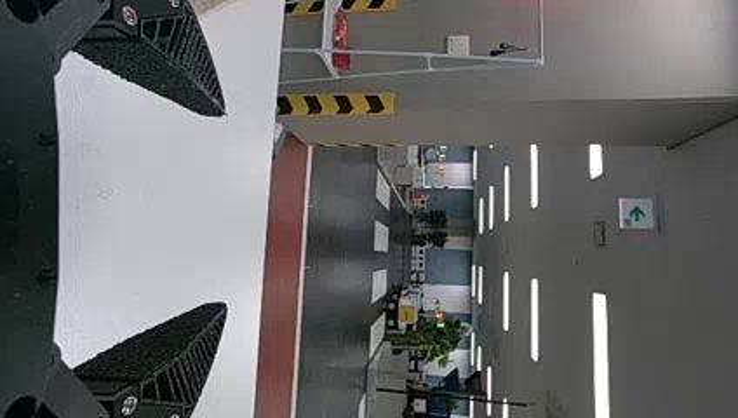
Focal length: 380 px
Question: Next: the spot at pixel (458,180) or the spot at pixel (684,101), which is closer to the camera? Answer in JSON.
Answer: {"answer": "spot at pixel (684,101)"}

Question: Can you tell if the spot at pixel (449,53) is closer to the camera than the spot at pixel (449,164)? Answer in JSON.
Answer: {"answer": true}

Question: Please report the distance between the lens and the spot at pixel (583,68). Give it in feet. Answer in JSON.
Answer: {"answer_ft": 6.7}

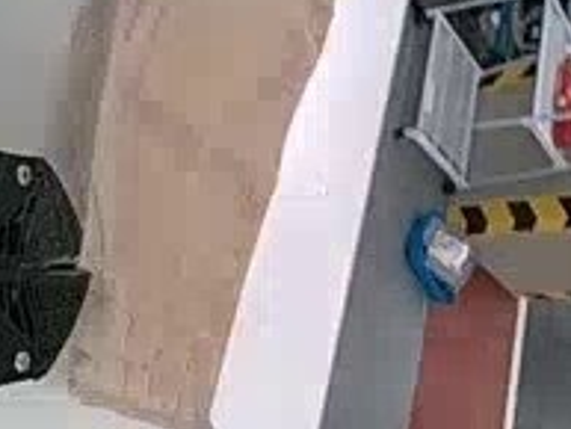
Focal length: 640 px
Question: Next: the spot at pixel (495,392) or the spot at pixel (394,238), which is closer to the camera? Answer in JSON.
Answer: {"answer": "spot at pixel (394,238)"}

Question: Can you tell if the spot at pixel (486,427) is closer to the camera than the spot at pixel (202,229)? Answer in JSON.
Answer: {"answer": false}

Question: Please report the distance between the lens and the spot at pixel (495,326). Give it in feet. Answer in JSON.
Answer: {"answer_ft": 9.3}

